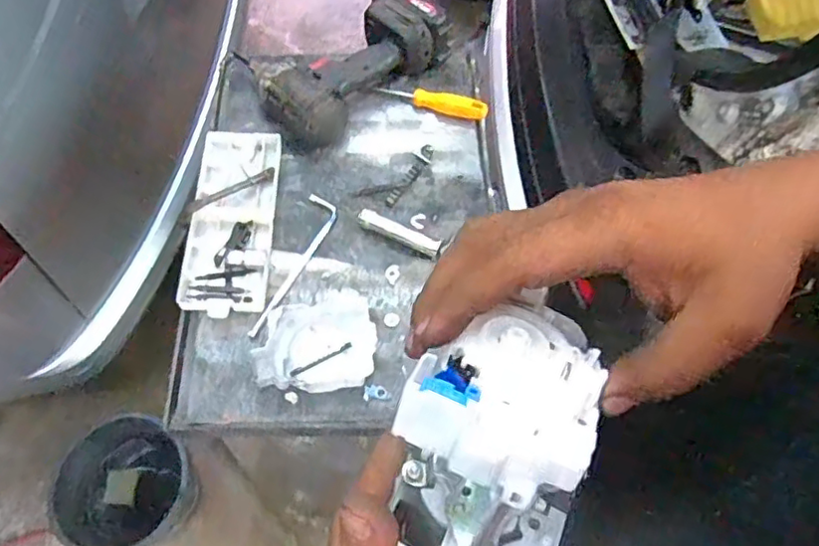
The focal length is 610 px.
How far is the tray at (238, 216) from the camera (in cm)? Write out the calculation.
Endpoints: (241, 132), (218, 319)
Real span ≈ 20.7 cm
Span in the image = √((241 - 218)² + (319 - 132)²) = 188 px
Depth = focal length · real span / span in the image = 610 · 20.7 / 188 = 67.2 cm
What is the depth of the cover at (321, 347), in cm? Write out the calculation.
Endpoints: (251, 351), (375, 351)
Real span ≈ 12.2 cm
Span in the image = 375 - 251 = 124 px
Depth = focal length · real span / span in the image = 610 · 12.2 / 124 = 60.0 cm
